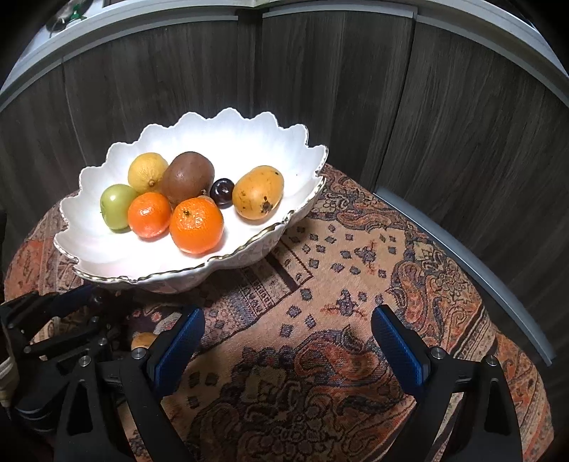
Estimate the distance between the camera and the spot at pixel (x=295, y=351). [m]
0.139
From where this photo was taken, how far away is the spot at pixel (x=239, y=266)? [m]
0.144
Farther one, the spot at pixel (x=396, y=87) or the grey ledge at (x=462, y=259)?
grey ledge at (x=462, y=259)
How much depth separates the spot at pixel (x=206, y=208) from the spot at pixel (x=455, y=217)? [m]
0.112
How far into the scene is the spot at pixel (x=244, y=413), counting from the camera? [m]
0.108
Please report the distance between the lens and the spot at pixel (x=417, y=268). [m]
0.187
